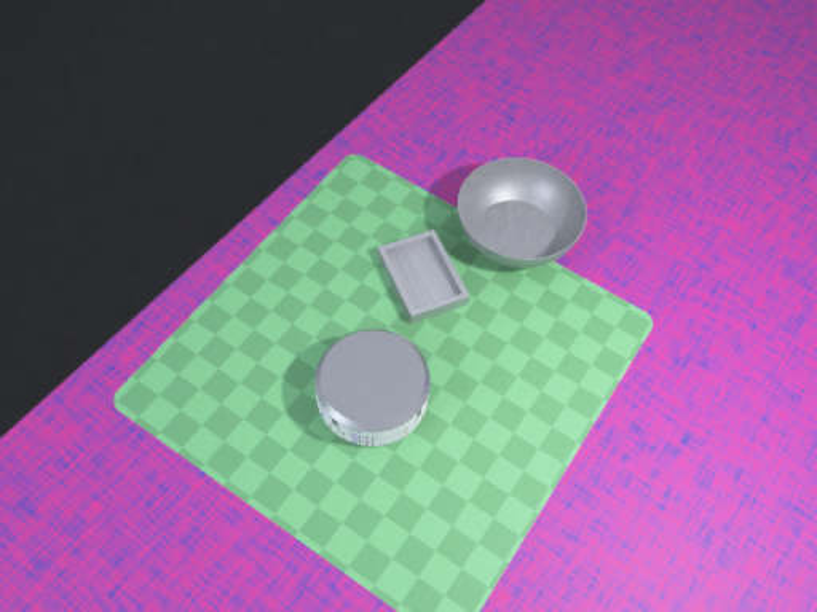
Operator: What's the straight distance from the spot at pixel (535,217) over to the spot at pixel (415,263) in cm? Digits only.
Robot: 12
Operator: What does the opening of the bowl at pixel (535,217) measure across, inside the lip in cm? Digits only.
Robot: 11
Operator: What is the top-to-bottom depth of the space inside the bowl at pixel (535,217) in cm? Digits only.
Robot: 3
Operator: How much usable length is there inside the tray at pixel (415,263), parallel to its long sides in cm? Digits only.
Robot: 6
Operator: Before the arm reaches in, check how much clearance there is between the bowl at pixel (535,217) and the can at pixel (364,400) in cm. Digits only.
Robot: 10
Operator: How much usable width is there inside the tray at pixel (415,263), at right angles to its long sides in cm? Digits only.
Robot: 4
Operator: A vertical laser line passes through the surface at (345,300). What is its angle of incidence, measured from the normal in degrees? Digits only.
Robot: 0
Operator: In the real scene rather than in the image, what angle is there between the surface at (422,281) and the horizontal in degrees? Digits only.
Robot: 0
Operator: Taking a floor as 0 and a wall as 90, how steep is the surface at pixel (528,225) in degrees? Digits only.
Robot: 0
